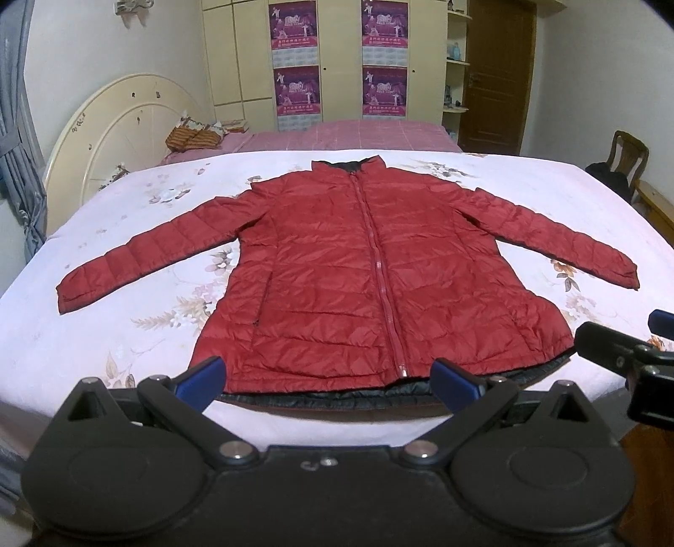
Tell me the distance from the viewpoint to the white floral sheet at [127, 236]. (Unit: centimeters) 57.9
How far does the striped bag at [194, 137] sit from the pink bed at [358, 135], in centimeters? 110.2
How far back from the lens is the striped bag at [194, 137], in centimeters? 181.0
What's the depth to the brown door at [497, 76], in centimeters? 237.2
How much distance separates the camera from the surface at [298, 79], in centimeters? 226.4
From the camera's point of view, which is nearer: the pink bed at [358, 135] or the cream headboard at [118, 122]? cream headboard
